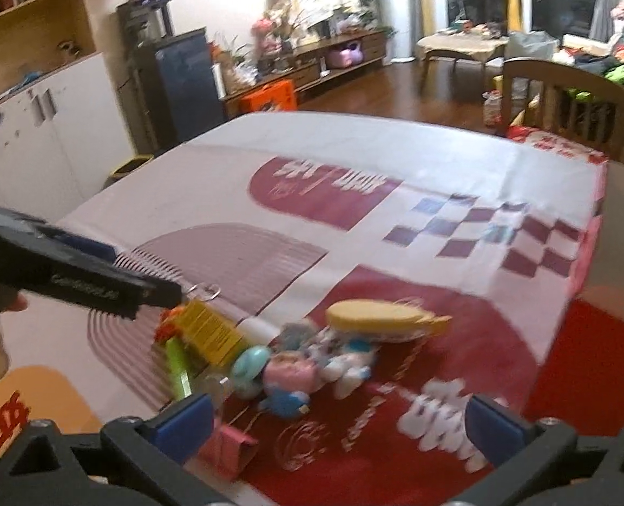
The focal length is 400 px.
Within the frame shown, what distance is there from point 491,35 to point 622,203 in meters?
3.909

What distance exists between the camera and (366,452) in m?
0.223

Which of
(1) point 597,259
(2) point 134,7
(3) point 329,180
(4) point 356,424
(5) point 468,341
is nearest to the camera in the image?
(4) point 356,424

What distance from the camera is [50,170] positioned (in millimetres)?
1765

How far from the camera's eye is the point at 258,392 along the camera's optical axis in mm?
264

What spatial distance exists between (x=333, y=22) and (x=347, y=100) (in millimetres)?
1038

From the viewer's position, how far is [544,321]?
0.285 meters

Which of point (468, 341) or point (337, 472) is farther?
point (468, 341)

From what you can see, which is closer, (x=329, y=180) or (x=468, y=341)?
(x=468, y=341)

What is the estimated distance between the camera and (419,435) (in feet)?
0.723

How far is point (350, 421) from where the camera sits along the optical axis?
9.50 inches

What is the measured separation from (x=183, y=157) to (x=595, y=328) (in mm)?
686

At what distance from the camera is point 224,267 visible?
0.405m

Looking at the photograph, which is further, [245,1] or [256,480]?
[245,1]

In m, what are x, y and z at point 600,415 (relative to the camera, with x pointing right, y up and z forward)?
(0.171, -0.092, 0.180)

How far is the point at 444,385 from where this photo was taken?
0.251 meters

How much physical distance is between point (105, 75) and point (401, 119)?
201.8 centimetres

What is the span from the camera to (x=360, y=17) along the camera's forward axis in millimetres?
3834

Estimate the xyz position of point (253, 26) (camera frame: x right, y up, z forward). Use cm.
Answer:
(-51.3, 189.7, 296.2)

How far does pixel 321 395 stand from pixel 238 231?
24.8cm

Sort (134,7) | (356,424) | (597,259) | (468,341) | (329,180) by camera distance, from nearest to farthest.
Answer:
(356,424)
(468,341)
(597,259)
(329,180)
(134,7)

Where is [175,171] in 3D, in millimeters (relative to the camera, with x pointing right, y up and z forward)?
(-229, 141, 645)

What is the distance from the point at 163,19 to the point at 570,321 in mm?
2910
